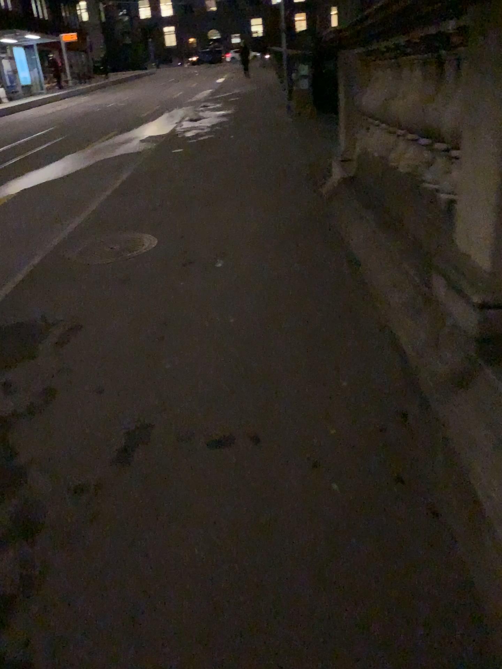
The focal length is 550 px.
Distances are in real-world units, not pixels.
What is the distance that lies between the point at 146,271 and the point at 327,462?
2.37 m

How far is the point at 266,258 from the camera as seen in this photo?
386 cm

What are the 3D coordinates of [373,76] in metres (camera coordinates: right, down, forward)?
(0.85, -1.72, 3.79)

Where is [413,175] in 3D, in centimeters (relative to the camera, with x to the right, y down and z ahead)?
(80, -75, 273)

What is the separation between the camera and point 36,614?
1.53 meters

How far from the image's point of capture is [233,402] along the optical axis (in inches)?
92.4

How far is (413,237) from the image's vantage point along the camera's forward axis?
8.22ft

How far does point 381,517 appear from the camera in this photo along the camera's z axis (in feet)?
5.53

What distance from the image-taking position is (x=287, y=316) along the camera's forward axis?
305 centimetres

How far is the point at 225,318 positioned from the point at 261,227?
1.62 m

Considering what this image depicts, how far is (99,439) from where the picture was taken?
2215mm

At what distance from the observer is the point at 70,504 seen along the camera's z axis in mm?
1913

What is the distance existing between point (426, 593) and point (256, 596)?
0.44 metres

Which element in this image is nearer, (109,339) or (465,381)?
(465,381)

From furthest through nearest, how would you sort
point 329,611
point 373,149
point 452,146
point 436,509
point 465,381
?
point 373,149 > point 452,146 > point 436,509 > point 465,381 > point 329,611

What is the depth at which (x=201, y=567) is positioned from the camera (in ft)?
5.28

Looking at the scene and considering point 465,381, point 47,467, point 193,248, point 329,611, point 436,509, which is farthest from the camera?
point 193,248

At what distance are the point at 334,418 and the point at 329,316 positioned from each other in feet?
3.02

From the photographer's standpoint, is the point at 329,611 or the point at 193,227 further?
the point at 193,227

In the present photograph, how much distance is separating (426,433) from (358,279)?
5.15 feet

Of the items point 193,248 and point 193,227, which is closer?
point 193,248

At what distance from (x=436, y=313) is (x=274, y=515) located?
0.88 meters

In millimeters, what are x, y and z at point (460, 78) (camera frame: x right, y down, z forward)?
(606, -717, 1597)
